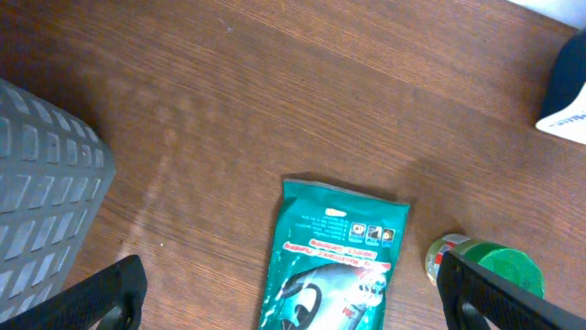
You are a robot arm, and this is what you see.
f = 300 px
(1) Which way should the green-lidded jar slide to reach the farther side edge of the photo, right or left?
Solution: left
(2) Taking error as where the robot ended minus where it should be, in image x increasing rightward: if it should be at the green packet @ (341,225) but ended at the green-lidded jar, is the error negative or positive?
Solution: positive
